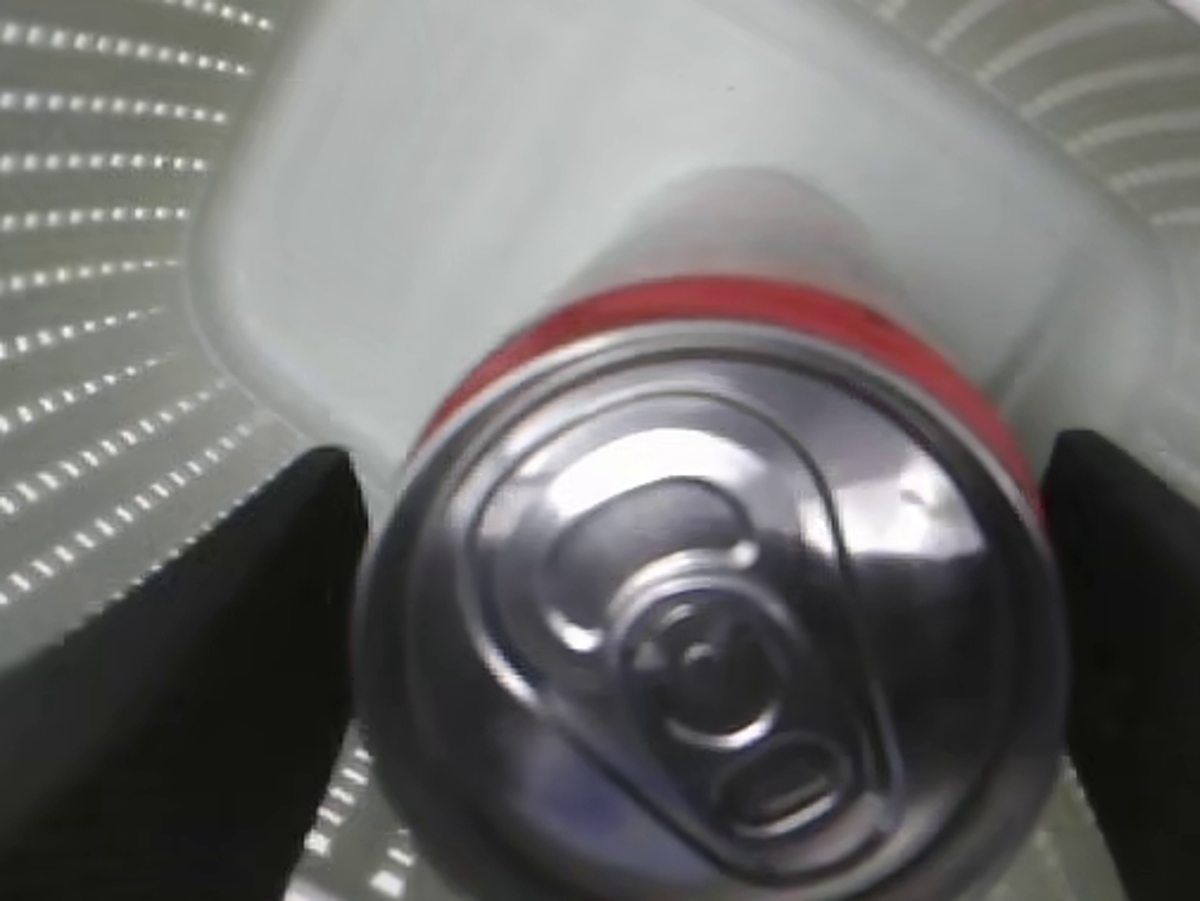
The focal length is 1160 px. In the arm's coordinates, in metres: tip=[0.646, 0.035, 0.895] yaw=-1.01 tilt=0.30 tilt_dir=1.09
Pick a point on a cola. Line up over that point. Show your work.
Cola: pixel (711, 626)
Going straight down, the gripper lands at: (704, 539)
Error right in the picture ≈ 0.005 m
Error up in the picture ≈ 0.005 m (as if seen from straight overhead; perspective puts the point's pixel below the landing spot)
Picture right, in the arm's axes = (cos(yaw), sin(yaw)) = (cos(-1.01), sin(-1.01)) = (0.532, -0.847)
Picture up, in the arm's axes = (-sin(yaw), cos(yaw)) = (0.847, 0.532)
Move = error right · picture right + error up · picture up = 0.005 · (0.532, -0.847) + 0.005 · (0.847, 0.532) = (0.007, -0.002) m
Goal = tip + move = (0.646, 0.035) + (0.007, -0.002) = (0.653, 0.033) m
Length of the move = √(0.007² + (-0.002)²) = 0.007 m
Lined up before moving (within 0.02 m)? 0.007 < 0.02, so yes
